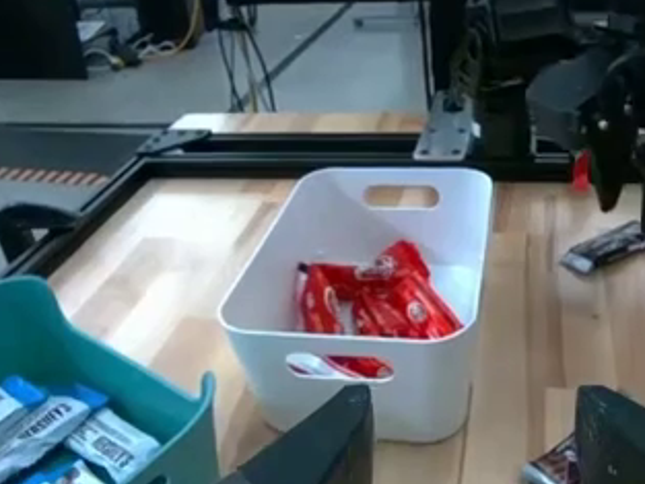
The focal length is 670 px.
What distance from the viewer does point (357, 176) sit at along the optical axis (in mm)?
500

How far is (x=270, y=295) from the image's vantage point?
0.428m

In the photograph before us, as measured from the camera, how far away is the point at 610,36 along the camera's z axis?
16.06 inches

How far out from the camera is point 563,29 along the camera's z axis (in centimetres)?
55.2

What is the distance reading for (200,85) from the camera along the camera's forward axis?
380.4cm

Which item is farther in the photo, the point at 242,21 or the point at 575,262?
the point at 242,21

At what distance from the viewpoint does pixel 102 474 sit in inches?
14.57

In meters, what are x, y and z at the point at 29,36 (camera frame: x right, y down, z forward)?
(-1.599, -1.131, 4.052)

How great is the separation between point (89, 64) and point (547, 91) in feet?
13.823

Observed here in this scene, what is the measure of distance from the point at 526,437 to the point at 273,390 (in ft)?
0.473

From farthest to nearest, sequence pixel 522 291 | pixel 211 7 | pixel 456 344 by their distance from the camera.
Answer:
1. pixel 211 7
2. pixel 522 291
3. pixel 456 344

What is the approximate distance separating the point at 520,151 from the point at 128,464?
0.445 m

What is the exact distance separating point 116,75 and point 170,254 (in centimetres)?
386.0

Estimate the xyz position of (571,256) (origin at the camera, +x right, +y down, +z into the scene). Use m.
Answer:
(0.191, 0.011, 0.493)

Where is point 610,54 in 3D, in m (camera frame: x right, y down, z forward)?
(0.181, -0.118, 0.408)

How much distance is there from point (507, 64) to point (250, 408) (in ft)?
1.185

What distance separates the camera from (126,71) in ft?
13.760

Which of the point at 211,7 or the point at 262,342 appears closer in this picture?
the point at 262,342

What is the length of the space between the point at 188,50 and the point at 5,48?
100.4 centimetres

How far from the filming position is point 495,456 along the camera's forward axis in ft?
1.149

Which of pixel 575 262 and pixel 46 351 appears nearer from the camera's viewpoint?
pixel 46 351

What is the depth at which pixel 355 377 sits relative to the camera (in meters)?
0.344

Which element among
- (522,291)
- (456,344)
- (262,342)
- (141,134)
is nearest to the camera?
(456,344)
